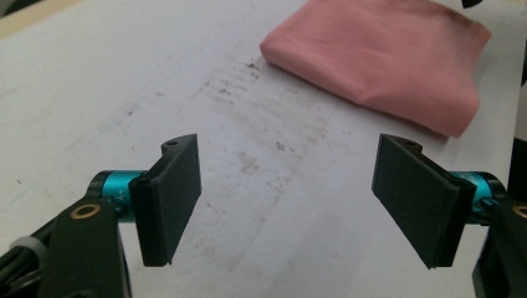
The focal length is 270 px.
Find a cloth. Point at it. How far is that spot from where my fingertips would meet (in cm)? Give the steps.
Where the fingertips would meet: at (286, 166), depth ≈ 11.4 cm
Cloth: at (379, 58), depth ≈ 24.4 cm
Forward = object depth - fingertip depth = 24.4 - 11.4 = 13.0 cm
Right of the fingertips ≈ 9.6 cm
Down from the fingertips ≈ -8.9 cm
Total distance = √(forward² + right² + down²) = √(13.0² + 9.6² + (-8.9)²) = 18.4 cm
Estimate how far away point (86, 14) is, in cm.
33.4
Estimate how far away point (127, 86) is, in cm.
26.2
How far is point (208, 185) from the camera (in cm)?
20.2
